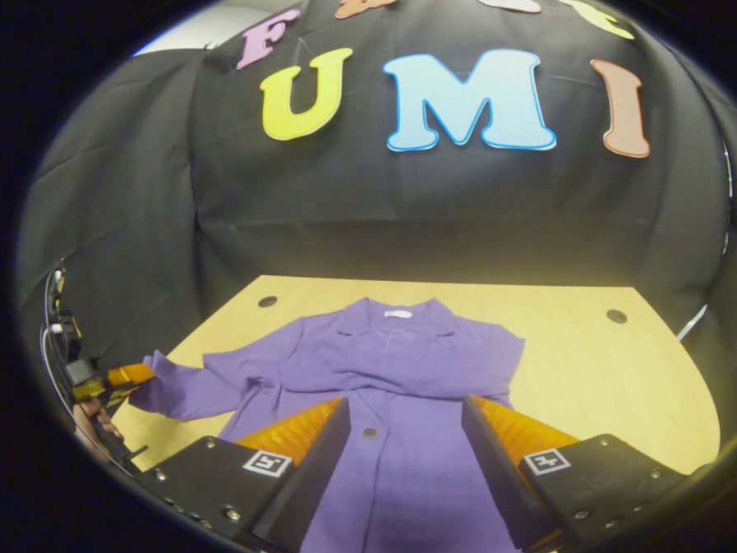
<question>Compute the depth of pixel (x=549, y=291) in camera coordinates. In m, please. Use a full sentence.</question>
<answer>In this image, the depth of pixel (x=549, y=291) is roughly 0.529 m.</answer>
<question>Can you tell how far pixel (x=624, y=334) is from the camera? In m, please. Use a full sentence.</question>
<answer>Along the camera's viewing axis, pixel (x=624, y=334) is 0.329 m out.</answer>
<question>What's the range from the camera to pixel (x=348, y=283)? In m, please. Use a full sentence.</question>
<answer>Pixel (x=348, y=283) has a depth from the camera of 0.725 m.</answer>
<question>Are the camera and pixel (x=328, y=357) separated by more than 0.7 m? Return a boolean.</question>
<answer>false</answer>
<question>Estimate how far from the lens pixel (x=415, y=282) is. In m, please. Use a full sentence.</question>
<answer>In camera coordinates, pixel (x=415, y=282) has a depth of 0.678 m.</answer>
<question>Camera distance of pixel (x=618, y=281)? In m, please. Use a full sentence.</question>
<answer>The distance between the lens and pixel (x=618, y=281) is 0.463 m.</answer>
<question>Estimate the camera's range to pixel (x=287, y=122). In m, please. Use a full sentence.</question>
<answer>The distance from the camera to pixel (x=287, y=122) is 0.588 m.</answer>
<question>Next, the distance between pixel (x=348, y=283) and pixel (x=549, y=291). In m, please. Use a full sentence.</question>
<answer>Pixel (x=348, y=283) and pixel (x=549, y=291) are 0.527 m apart.</answer>
